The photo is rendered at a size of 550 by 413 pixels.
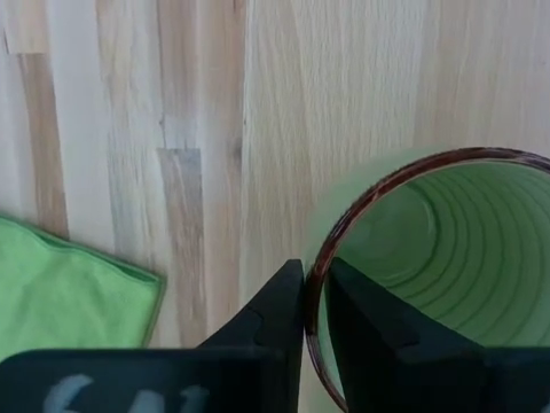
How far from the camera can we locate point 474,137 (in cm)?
19.0

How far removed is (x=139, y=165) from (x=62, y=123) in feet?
0.260

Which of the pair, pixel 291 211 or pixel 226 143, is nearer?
pixel 291 211

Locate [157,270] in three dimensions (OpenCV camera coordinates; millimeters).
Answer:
(-114, 62, 361)

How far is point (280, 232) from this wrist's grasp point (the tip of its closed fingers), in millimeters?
92

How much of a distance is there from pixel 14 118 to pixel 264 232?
0.288 m

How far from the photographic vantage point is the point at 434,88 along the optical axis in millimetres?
186

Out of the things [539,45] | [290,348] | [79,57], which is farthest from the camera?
[79,57]

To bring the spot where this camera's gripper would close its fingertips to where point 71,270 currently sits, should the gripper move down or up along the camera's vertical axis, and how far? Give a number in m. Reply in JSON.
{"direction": "down", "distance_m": 0.040}

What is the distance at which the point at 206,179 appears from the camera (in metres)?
0.346

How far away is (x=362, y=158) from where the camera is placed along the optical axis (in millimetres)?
193

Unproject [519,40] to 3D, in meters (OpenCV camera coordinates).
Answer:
(0.121, -0.082, 0.182)

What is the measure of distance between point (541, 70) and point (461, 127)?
47 mm

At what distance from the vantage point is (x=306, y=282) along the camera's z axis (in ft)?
0.311

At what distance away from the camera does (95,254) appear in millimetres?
354

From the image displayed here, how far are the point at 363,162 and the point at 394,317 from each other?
0.134 m

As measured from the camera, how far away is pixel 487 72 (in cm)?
18.4

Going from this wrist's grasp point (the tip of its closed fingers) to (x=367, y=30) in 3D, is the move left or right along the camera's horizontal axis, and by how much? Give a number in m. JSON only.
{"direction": "right", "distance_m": 0.034}

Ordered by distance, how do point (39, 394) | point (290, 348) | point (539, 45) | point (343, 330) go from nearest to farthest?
point (39, 394) < point (290, 348) < point (343, 330) < point (539, 45)

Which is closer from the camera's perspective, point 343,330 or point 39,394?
point 39,394

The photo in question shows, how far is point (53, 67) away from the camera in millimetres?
332

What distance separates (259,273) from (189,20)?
241 millimetres

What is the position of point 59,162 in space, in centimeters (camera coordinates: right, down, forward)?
(-20.2, -4.1, 34.6)

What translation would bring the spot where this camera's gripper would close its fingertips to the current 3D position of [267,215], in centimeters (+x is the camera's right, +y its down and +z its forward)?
(-1.5, -1.6, 9.0)

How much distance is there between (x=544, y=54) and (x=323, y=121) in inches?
4.49

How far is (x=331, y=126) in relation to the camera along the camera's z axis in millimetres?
191
